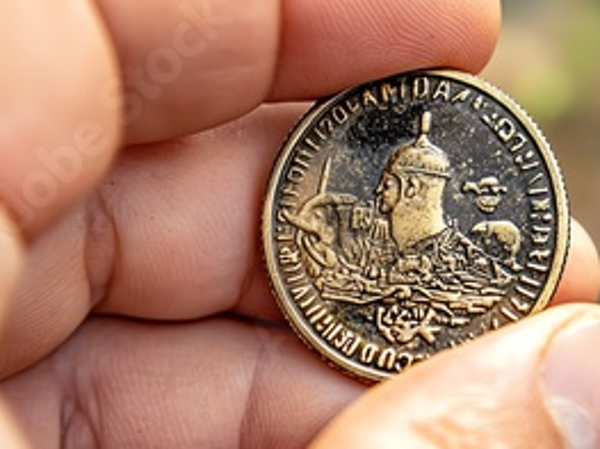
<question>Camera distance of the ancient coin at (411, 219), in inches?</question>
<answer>7.5 in</answer>
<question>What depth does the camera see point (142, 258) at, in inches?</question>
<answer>7.5 in</answer>
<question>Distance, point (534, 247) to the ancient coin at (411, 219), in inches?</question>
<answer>0.5 in</answer>
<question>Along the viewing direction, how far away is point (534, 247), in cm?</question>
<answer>19.1 cm</answer>
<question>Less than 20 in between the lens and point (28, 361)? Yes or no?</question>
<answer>Yes</answer>
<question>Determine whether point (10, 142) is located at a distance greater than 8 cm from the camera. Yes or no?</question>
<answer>Yes</answer>
